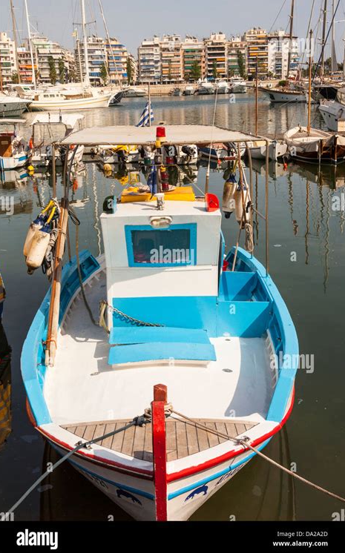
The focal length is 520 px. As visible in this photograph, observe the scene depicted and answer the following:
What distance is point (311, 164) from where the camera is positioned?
3428 cm

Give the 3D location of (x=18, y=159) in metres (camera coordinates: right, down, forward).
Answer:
(-9.94, -7.58, 33.48)

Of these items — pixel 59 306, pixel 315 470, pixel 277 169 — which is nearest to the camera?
pixel 315 470

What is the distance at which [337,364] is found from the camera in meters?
10.3

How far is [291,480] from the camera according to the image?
7.60 m

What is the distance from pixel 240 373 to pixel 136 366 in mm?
1578

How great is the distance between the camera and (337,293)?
13.8m

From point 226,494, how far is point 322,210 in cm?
1747

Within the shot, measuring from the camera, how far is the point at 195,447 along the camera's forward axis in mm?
5913

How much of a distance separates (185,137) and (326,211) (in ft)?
47.8

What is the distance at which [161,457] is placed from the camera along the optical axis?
5.10 metres

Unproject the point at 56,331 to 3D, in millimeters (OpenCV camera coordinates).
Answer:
(-1903, 903, 8492)

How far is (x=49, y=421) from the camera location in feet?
21.2

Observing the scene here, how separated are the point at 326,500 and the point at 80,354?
430 centimetres

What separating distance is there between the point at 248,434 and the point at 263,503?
168 cm

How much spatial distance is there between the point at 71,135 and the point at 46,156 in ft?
92.0

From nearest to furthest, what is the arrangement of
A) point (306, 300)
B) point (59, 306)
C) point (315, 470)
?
point (315, 470) < point (59, 306) < point (306, 300)

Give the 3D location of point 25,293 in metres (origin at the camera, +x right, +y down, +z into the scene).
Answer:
(-4.06, 0.46, 14.38)

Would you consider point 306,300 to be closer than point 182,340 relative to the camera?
No

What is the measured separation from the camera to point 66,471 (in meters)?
7.64

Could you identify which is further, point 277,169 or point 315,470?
point 277,169

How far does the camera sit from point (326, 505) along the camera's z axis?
23.3 ft

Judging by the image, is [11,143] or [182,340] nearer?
[182,340]
